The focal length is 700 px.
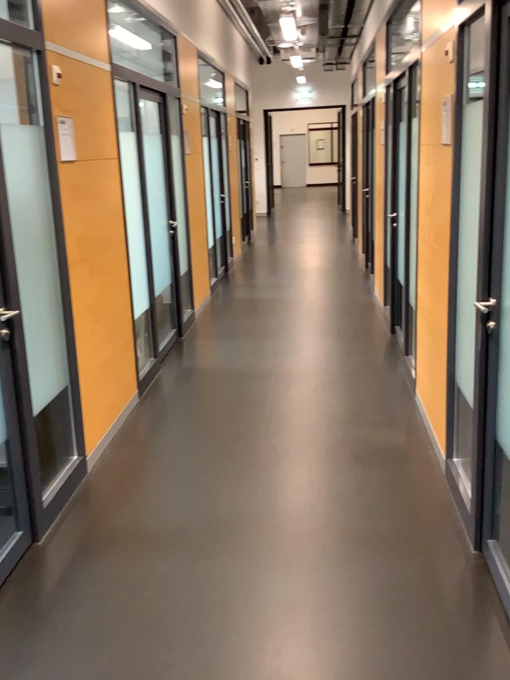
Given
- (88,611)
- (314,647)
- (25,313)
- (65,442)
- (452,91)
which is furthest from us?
(65,442)

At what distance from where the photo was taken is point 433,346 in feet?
11.2

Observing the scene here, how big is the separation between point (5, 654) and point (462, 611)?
5.07 ft

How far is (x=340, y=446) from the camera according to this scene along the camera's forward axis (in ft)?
12.6

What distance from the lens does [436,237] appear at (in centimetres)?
327

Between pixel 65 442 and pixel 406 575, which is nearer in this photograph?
pixel 406 575

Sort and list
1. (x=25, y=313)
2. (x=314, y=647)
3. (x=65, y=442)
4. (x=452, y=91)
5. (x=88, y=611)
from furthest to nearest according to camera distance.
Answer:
1. (x=65, y=442)
2. (x=25, y=313)
3. (x=452, y=91)
4. (x=88, y=611)
5. (x=314, y=647)

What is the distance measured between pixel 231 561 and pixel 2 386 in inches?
44.9

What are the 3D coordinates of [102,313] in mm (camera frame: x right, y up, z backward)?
(-878, 152, -4014)

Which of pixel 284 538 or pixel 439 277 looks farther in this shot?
pixel 439 277

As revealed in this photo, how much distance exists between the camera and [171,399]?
4.63 metres

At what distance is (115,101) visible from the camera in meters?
4.45

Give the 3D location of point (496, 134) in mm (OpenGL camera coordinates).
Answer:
(815, 694, -2354)

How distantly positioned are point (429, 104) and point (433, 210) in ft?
1.61

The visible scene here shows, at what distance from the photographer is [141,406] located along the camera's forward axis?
4.51 m

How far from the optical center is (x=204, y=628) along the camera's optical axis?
8.01 feet

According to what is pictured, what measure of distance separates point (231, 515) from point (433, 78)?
219cm

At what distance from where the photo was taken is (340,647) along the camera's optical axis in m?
2.33

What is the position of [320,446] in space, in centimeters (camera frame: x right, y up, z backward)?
(35, -57, -385)

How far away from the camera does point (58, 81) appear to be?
11.1 feet

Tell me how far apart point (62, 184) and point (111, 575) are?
1844 mm

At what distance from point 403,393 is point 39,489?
2405 millimetres

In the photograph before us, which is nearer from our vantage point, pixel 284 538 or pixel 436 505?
pixel 284 538
